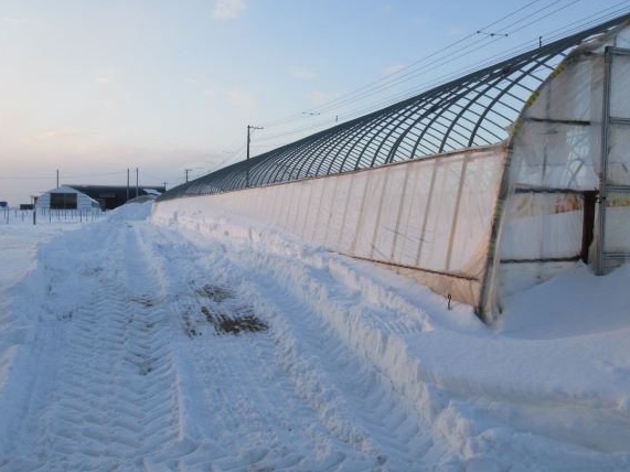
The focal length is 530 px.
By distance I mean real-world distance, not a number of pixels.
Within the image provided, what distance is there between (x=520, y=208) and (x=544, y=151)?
0.95m

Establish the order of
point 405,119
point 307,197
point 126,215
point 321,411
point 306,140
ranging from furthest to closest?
1. point 126,215
2. point 306,140
3. point 307,197
4. point 405,119
5. point 321,411

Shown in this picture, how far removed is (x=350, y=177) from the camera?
48.0 feet

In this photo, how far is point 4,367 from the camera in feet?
18.9

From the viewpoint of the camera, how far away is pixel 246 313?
917 centimetres

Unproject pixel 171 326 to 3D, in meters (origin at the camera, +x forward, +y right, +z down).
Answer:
(8.21, -2.21, 1.40)

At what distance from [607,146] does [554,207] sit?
1.18m

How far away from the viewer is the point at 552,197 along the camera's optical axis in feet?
26.6

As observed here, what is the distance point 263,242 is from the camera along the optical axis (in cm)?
1818

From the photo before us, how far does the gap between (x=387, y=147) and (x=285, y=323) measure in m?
6.46

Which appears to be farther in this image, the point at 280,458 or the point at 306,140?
the point at 306,140

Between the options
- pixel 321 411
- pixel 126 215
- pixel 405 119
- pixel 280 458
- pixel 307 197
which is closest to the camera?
pixel 280 458

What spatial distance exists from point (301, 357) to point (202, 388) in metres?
1.45

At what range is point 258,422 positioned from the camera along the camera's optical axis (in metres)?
4.90

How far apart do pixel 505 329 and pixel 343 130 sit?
12331 mm

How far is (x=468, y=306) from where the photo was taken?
8222 mm

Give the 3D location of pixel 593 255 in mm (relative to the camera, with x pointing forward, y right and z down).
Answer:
(8106, 4268, 295)

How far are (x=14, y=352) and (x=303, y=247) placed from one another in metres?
8.94

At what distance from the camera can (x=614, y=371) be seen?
5060mm

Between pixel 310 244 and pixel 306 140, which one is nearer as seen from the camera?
pixel 310 244

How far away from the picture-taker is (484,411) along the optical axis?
4.97m

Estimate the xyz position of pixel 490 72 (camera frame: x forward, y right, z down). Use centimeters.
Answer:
(1171, 392, -366)

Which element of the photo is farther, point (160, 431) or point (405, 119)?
point (405, 119)
